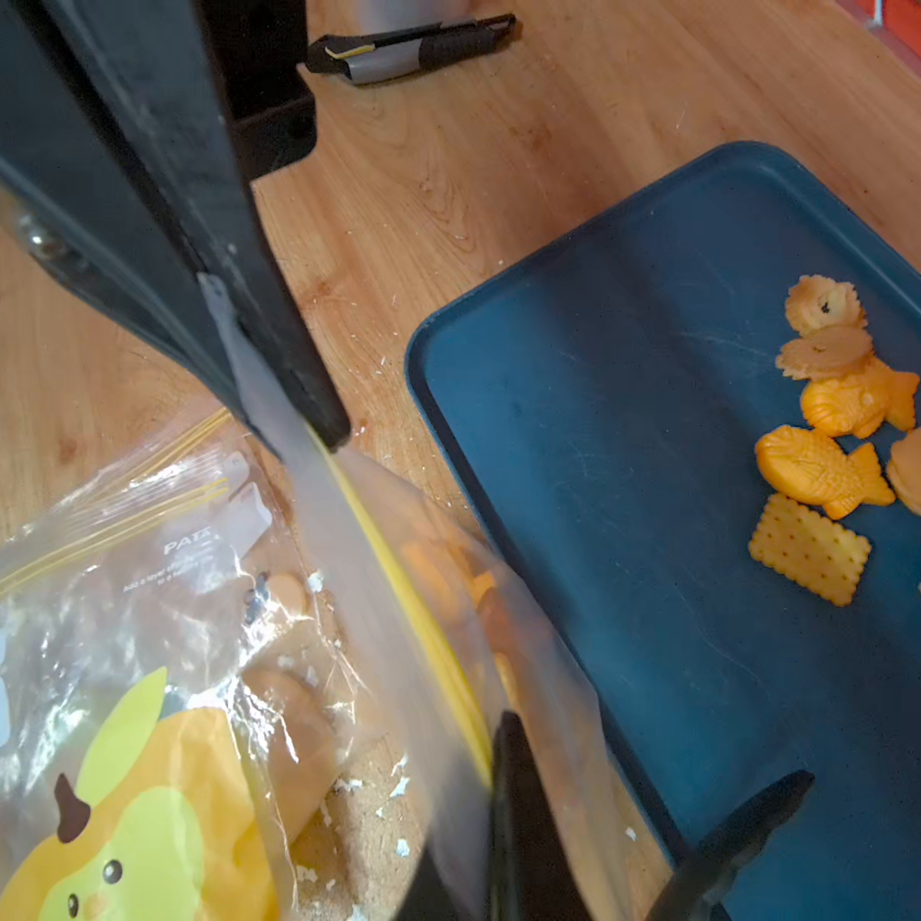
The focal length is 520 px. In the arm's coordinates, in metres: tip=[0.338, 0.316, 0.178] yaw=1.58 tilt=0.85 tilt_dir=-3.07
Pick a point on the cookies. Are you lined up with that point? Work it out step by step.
Cookies: pixel (865, 457)
Going straight down, the gripper lands at: (515, 701)
Gap right in the picture ≈ 0.173 m
Gap up in the picture ≈ 0.105 m
Picture right, in the arm's axes = (cos(yaw), sin(yaw)) = (cos(1.58), sin(1.58)) = (-0.009, 1.000)
Picture up, in the arm's axes = (-sin(yaw), cos(yaw)) = (-1.000, -0.009)
Move = gap right × picture right + gap up × picture up = 0.173 × (-0.009, 1.000) + 0.105 × (-1.000, -0.009) = (-0.107, 0.172) m
Target = tip + move = (0.338, 0.316) + (-0.107, 0.172) = (0.231, 0.488) m
Distance to move = √((-0.107)² + 0.172²) = 0.203 m
Lined up (within 0.02 m)? 0.203 ≥ 0.02, so no
